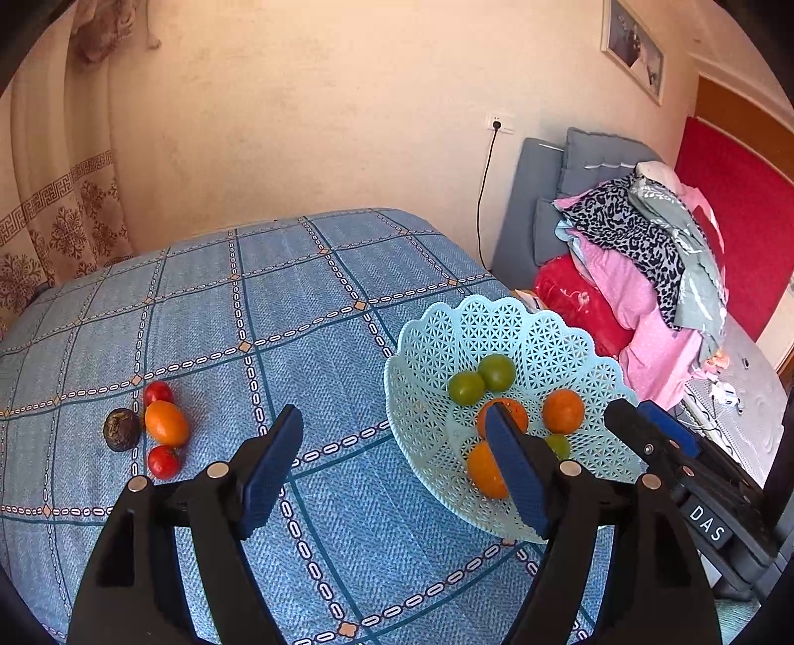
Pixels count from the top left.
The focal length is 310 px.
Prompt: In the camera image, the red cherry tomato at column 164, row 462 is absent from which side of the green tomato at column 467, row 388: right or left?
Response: right

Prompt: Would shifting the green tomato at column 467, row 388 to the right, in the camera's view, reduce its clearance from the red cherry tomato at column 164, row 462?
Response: no

